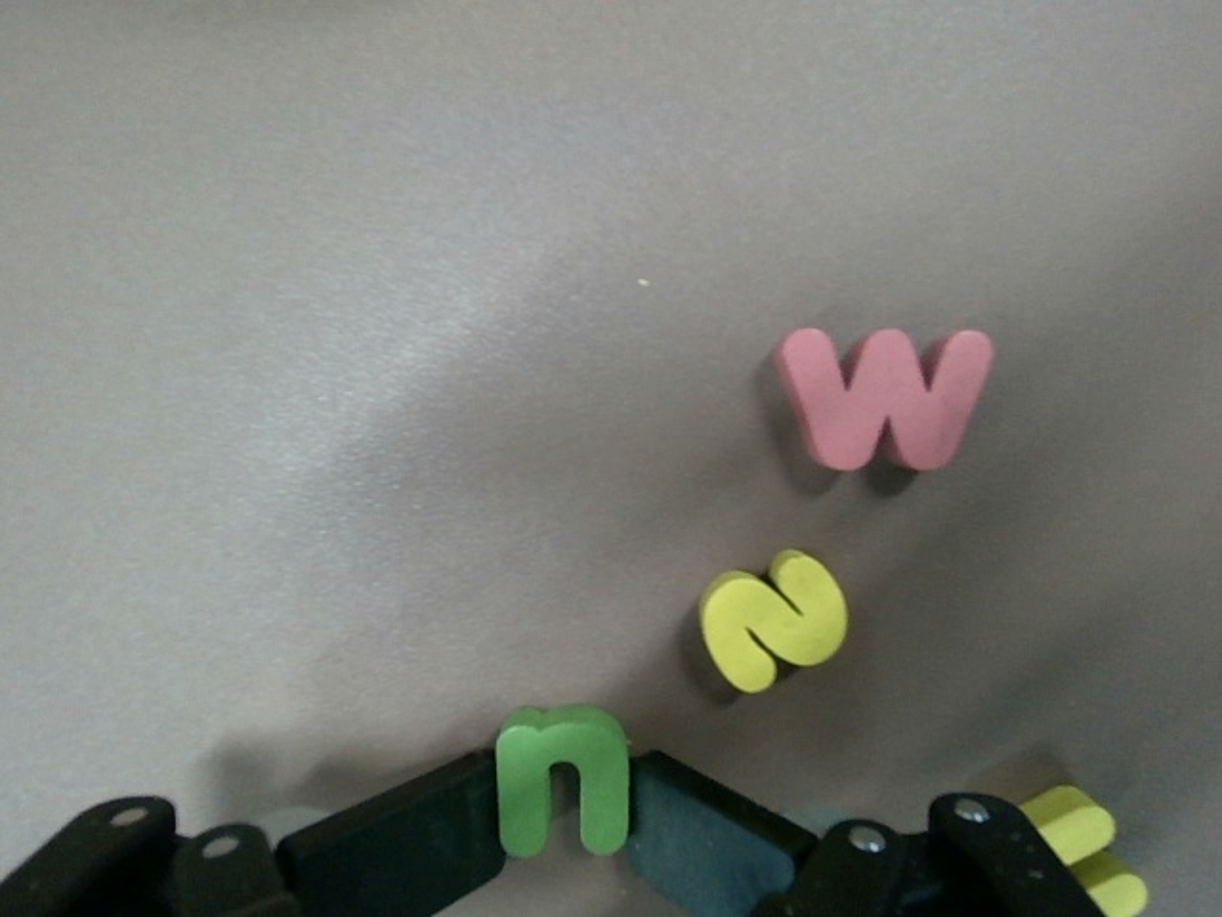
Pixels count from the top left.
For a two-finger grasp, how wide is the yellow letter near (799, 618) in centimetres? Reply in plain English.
Around 2.5 cm, I'd say.
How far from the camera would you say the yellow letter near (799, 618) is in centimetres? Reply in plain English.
Approximately 12.8 cm.
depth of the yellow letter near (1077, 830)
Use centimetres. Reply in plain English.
That's 13.1 cm.
